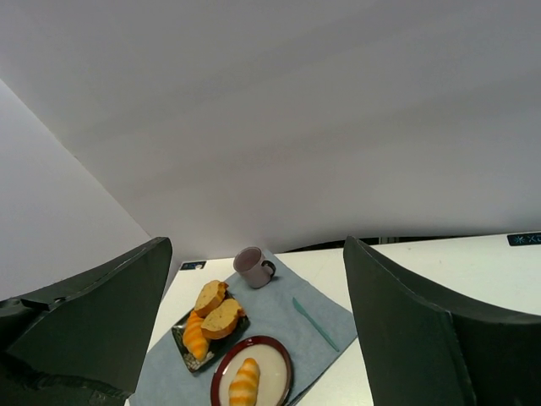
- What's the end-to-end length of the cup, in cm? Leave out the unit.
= 11.7
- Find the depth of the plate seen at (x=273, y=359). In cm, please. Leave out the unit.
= 75.4
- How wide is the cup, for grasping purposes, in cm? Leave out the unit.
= 8.2
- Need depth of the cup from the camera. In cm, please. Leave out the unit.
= 96.2
